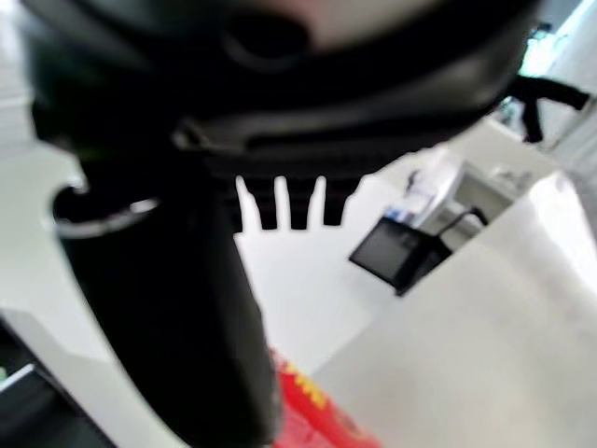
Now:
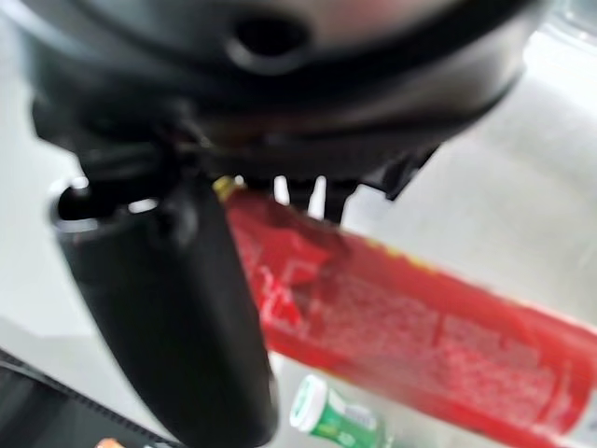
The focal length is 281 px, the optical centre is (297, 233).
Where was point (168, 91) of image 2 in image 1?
on the gripper
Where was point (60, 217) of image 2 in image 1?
on the gripper
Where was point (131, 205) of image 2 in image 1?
on the gripper
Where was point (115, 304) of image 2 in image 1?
on the gripper
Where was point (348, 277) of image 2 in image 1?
[292, 400]
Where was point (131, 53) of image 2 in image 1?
on the gripper
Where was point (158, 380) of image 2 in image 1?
on the gripper
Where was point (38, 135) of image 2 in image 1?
on the gripper
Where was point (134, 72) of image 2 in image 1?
on the gripper
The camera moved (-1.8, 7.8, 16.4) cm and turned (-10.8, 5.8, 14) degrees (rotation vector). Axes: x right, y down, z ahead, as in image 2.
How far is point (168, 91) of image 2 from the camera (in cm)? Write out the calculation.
Match in image 1: it moves with the camera, so can't triangulate
Depth by eye: about 4.8 cm
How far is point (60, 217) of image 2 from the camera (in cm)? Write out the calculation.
Match in image 1: it moves with the camera, so can't triangulate
Depth by eye: about 5.0 cm
